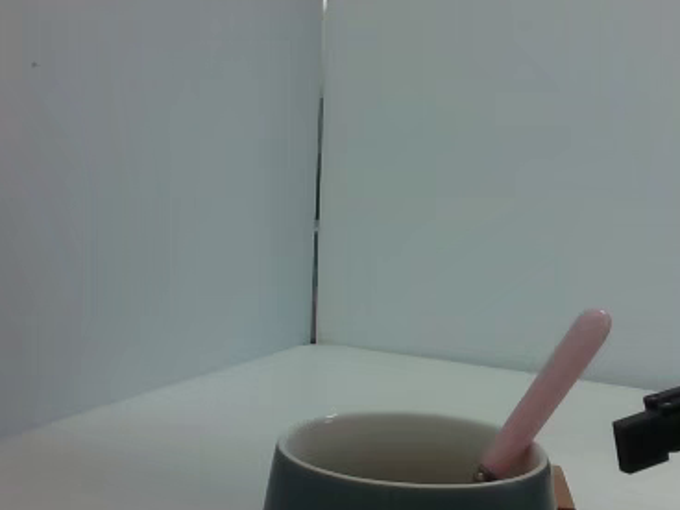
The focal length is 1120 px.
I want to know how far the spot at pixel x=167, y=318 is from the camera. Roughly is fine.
0.76 meters
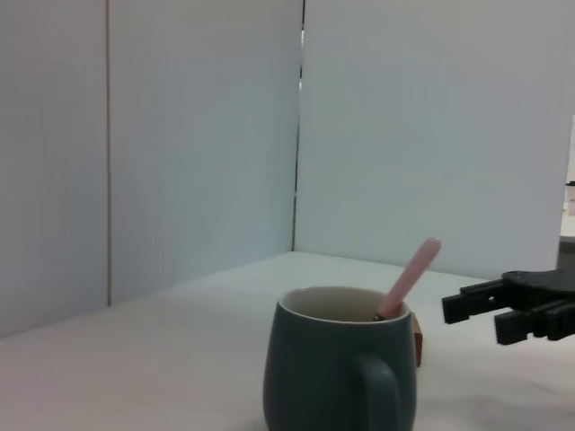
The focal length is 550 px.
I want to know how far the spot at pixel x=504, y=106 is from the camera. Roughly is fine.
0.77 meters
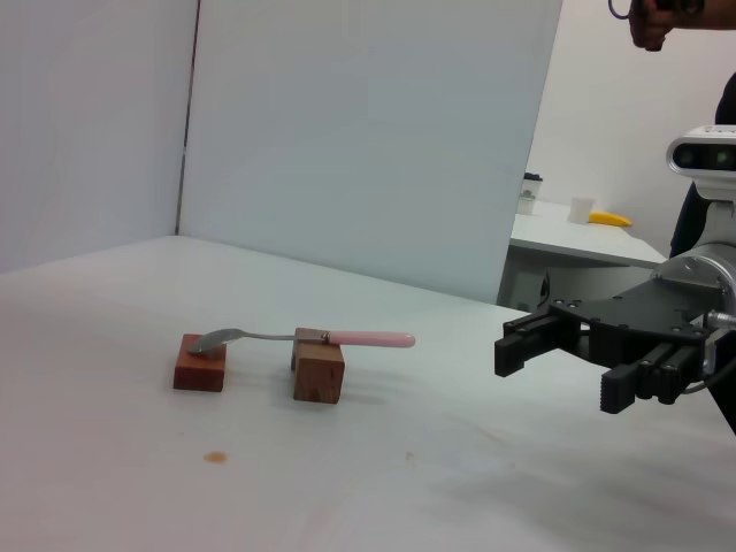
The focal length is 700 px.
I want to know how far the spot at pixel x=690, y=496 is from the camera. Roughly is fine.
0.42 meters
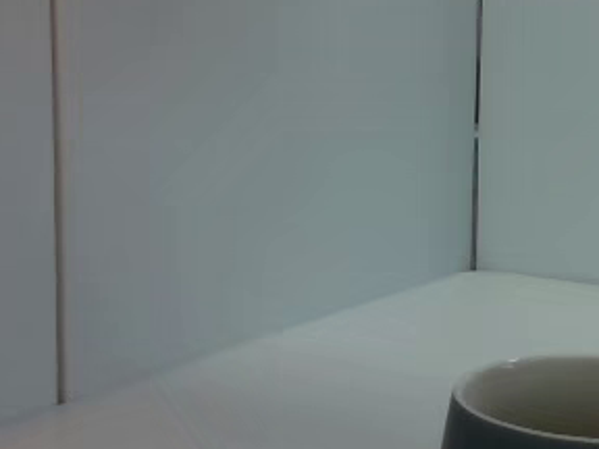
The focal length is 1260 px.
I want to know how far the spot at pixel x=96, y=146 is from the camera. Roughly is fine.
0.62 meters
